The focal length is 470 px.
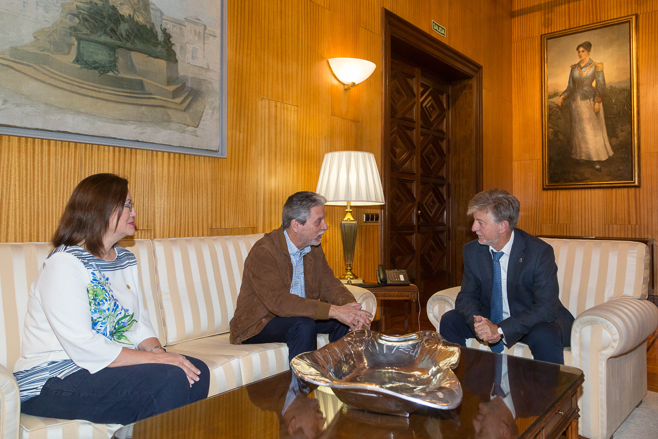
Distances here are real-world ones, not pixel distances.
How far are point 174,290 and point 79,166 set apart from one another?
787 mm

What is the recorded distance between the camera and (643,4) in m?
5.67

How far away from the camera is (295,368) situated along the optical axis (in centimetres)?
149

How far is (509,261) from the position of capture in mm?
2527

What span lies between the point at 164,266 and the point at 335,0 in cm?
267

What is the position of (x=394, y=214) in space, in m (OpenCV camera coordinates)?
(0.69, -0.05, 4.98)

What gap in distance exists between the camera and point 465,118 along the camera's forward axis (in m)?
5.94

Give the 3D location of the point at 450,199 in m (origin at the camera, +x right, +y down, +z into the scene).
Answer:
(1.56, -0.26, 6.04)

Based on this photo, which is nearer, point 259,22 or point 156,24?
point 156,24

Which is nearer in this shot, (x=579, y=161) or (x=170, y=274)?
(x=170, y=274)

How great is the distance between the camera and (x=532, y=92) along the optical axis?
6.55 m

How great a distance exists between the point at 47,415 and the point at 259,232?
6.11ft

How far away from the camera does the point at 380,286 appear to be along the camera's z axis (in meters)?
3.35

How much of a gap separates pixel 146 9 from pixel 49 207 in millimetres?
1214

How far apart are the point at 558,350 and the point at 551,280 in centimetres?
37

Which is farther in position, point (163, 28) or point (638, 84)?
point (638, 84)

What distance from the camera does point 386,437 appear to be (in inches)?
48.5

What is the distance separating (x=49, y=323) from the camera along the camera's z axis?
163 centimetres

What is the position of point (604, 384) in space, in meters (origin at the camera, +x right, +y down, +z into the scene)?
(1.28, 0.76, 2.18)

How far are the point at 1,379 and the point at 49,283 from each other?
328 mm

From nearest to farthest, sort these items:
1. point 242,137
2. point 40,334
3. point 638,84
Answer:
point 40,334
point 242,137
point 638,84

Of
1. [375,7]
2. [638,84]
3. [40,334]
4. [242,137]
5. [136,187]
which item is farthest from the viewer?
[638,84]

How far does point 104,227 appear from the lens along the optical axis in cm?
175
